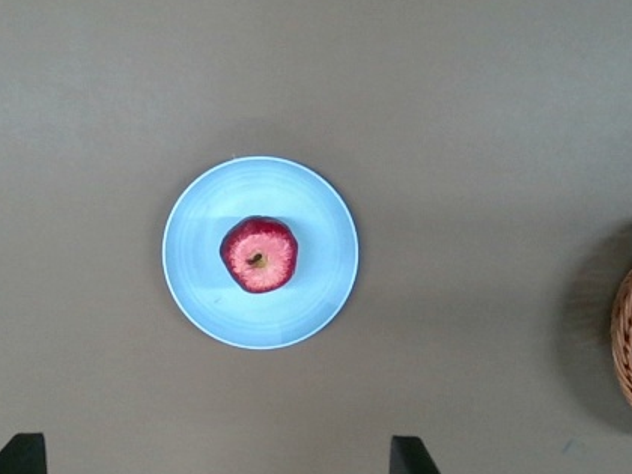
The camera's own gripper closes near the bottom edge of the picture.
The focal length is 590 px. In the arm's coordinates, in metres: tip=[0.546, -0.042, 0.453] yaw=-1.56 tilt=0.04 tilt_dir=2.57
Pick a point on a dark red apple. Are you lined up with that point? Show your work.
Dark red apple: at (258, 250)
Spot straight below the gripper: (253, 267)
Offset right in the picture ≈ 0.005 m
Offset up in the picture ≈ 0.016 m
Picture right, in the arm's axes = (cos(yaw), sin(yaw)) = (cos(-1.56), sin(-1.56)) = (0.011, -1.000)
Picture up, in the arm's axes = (-sin(yaw), cos(yaw)) = (1.000, 0.011)
Move = offset right × picture right + offset up × picture up = 0.005 × (0.011, -1.000) + 0.016 × (1.000, 0.011) = (0.016, -0.005) m
New position = tip + move = (0.546, -0.042) + (0.016, -0.005) = (0.562, -0.047) m
Distance to move = √(0.016² + (-0.005)²) = 0.017 m
Lined up (within 0.02 m)? 0.017 < 0.02, so yes
